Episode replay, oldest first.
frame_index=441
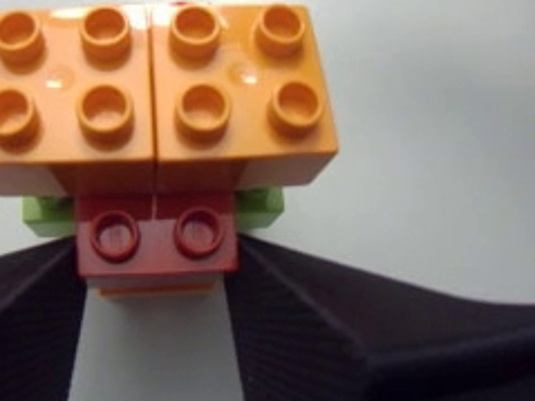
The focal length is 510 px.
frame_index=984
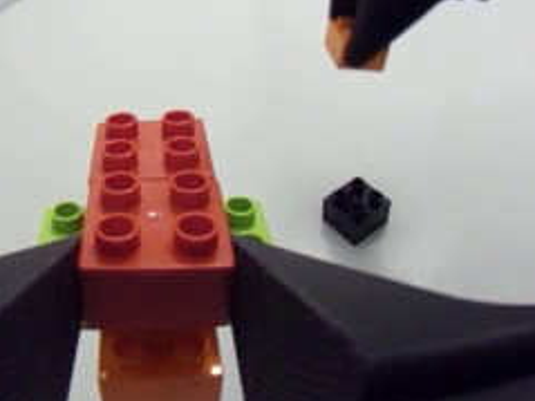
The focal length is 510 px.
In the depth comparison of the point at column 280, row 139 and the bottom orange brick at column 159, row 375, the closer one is the bottom orange brick at column 159, row 375.
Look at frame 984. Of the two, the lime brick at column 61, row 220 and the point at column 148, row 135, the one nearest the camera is the lime brick at column 61, row 220.
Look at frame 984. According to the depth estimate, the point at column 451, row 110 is 40.6 cm from the camera.
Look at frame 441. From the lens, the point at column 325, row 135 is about 9.0 cm away.
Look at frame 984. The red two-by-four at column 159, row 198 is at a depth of 12.2 cm.
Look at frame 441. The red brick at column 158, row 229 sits 10.0 cm from the camera.
